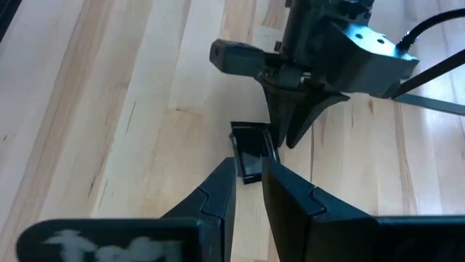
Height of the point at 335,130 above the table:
0 mm
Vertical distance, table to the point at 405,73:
131 mm
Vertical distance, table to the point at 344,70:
124 mm
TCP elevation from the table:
149 mm
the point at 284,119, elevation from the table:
45 mm
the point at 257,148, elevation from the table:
22 mm
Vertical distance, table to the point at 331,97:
72 mm
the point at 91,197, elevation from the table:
0 mm
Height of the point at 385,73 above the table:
131 mm
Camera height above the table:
256 mm
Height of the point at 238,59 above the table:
100 mm
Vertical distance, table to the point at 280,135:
30 mm
